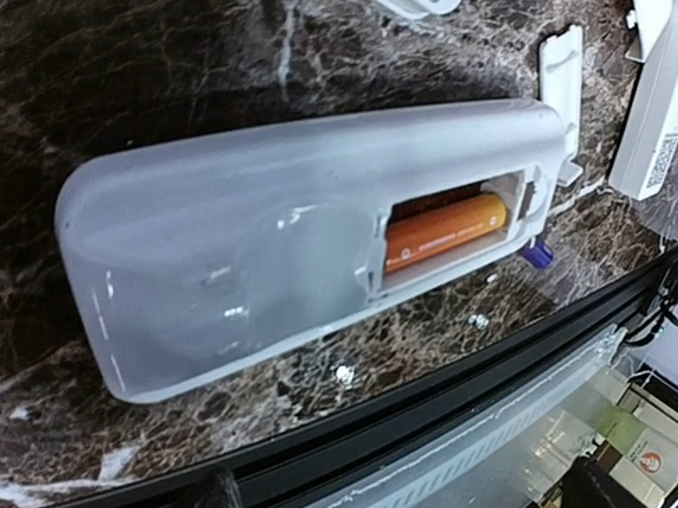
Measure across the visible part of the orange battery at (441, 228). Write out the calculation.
Actual size ≈ 1.0 cm
Opposite edges: (434, 210), (449, 249)
Size in the image = √((449 − 434)² + (249 − 210)²) = 42 px
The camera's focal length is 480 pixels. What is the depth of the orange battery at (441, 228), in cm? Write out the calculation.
Depth = focal length × actual size / size in the image = 480 × 1.0 / 42 = 11.4 cm
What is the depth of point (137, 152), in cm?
6.6
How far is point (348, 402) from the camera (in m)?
0.159
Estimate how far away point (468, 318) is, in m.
0.187
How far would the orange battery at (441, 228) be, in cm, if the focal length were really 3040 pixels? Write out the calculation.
Depth = focal length × actual size / size in the image = 3040 × 1.0 / 42 = 72.4 cm
